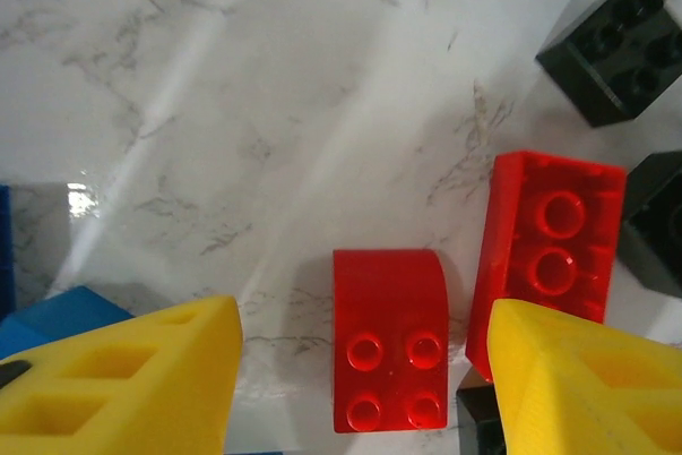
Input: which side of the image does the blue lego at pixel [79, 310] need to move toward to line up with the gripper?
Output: right
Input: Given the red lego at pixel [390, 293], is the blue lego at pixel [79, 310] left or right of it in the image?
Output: left
